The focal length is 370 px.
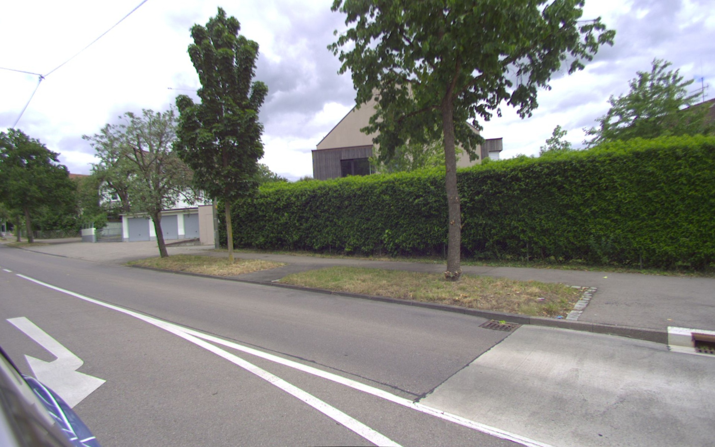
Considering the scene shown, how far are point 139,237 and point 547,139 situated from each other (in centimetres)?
3287

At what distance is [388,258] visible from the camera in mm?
13104

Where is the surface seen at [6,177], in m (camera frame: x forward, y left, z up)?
(32.93, 30.59, 3.85)

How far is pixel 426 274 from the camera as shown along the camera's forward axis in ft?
29.7

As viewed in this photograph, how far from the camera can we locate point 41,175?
33.2 meters

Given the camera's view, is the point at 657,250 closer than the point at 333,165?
Yes

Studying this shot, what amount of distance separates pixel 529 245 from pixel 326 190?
771 cm

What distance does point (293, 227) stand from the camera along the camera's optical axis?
53.0ft

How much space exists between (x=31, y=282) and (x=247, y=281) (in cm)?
706

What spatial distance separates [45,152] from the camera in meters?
34.4

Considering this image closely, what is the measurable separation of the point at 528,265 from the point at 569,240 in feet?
3.87

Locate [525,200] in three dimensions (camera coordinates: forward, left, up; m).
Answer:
(10.20, -4.76, 0.58)

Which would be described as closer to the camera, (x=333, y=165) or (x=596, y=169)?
(x=596, y=169)

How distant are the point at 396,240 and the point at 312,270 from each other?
3.29 metres

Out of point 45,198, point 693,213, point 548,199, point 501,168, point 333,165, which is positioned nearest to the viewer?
point 693,213

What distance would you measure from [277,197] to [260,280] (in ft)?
23.9

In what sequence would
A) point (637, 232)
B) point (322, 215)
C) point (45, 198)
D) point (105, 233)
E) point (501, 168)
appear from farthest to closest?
point (105, 233) > point (45, 198) > point (322, 215) > point (501, 168) > point (637, 232)

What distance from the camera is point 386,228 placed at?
520 inches

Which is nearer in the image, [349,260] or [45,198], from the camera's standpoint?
[349,260]

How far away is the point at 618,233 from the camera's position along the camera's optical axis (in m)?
8.96

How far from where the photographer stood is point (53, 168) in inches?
1399

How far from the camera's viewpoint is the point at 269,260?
1432 cm

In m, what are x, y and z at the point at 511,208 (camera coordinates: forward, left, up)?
(10.50, -4.52, 0.37)
